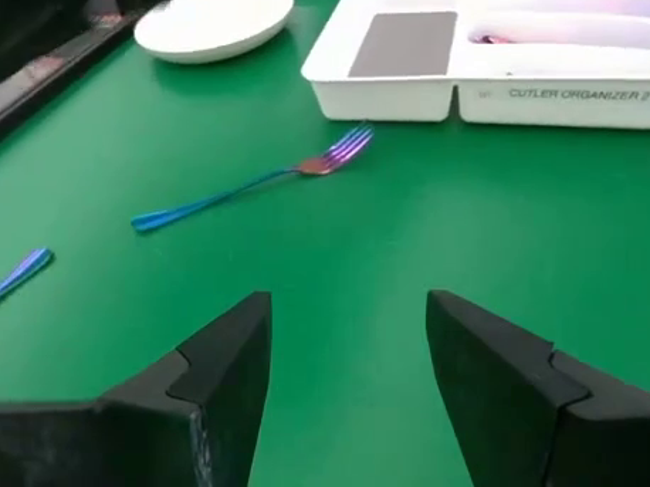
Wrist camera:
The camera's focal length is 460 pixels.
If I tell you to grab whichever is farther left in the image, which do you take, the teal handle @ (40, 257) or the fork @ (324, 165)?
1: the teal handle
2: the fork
1

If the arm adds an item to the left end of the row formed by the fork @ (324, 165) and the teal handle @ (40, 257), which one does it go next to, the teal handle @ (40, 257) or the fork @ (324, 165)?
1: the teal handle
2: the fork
1

